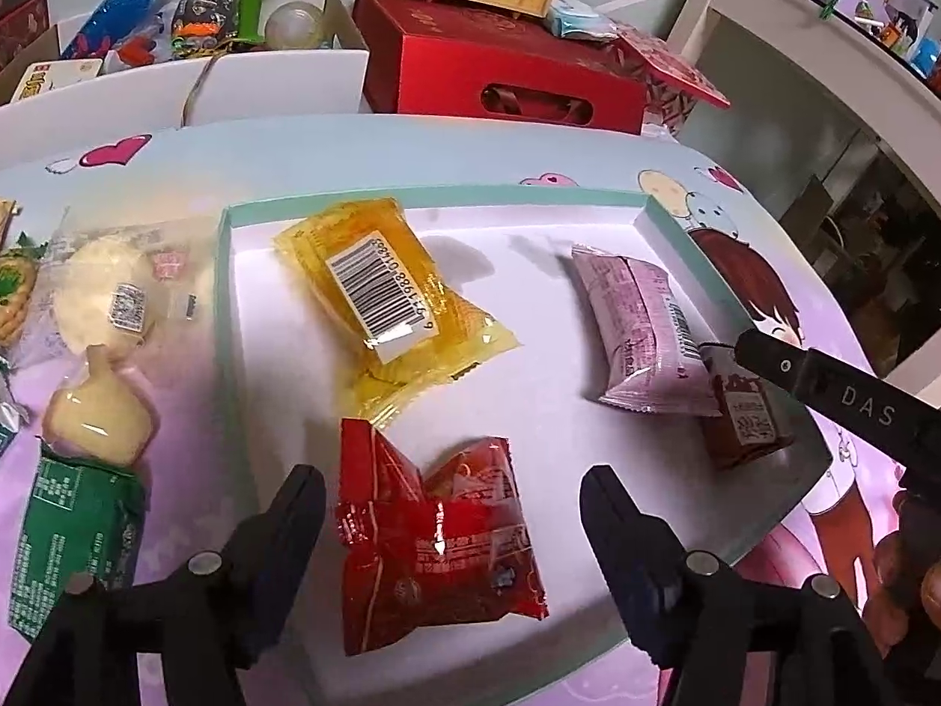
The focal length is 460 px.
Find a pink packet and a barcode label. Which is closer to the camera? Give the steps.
Pink packet: at (657, 368), depth: about 19.8 cm
Barcode label: at (370, 274), depth: about 16.9 cm
Comparison: 16.9 < 19.8
Closer to the camera: barcode label
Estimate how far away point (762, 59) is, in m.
0.751
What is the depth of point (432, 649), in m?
0.140
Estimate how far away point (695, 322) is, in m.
0.279
